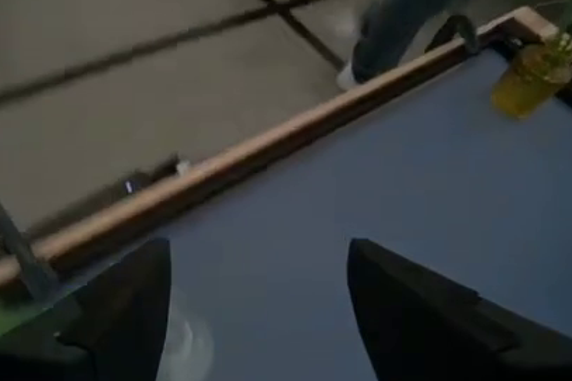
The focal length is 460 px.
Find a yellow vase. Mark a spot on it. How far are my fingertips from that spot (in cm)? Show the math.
Where the fingertips would meet: pixel (267, 262), depth ≈ 11.0 cm
Yellow vase: pixel (533, 80), depth ≈ 59.4 cm
Forward = object depth - fingertip depth = 59.4 - 11.0 = 48.4 cm
Right of the fingertips ≈ 39.7 cm
Down from the fingertips ≈ -15.4 cm
Distance = √(forward² + right² + down²) = √(48.4² + 39.7² + (-15.4)²) = 64.5 cm
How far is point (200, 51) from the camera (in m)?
1.891
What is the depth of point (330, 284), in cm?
43.4
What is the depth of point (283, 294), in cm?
41.9
